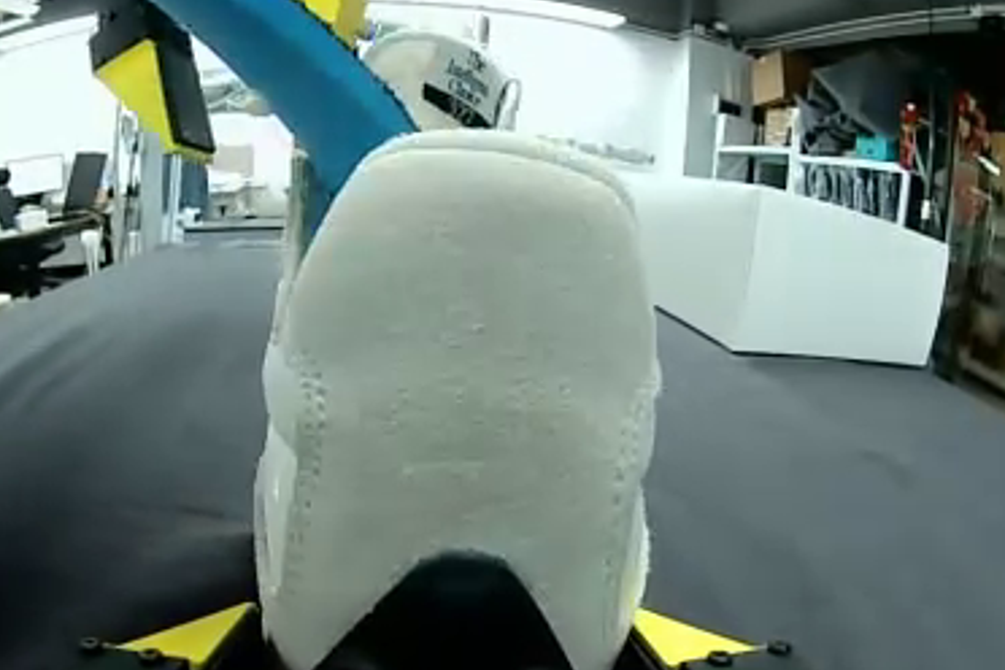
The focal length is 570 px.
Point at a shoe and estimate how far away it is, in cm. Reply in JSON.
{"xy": [466, 395], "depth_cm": 7.2}
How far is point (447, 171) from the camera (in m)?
0.067
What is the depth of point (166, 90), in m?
0.119
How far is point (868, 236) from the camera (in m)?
0.391
